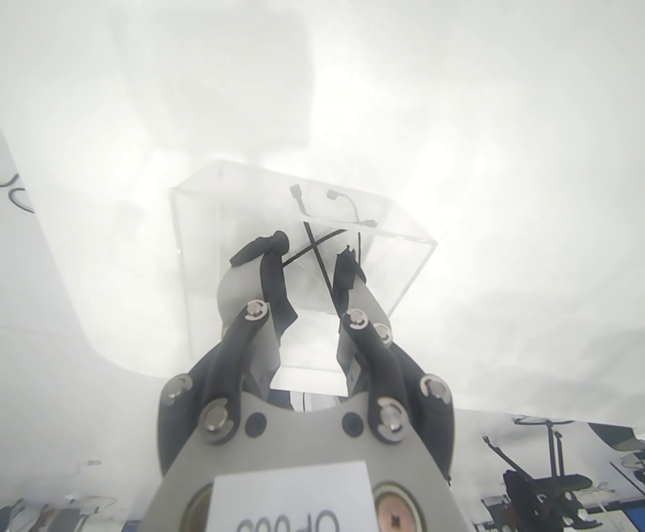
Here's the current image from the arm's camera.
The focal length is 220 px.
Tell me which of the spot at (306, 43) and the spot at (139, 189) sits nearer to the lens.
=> The spot at (306, 43)
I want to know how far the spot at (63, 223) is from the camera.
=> Around 4.8in
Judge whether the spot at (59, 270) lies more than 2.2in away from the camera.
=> Yes
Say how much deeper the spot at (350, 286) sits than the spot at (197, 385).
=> Around 1.6in
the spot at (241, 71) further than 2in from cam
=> Yes
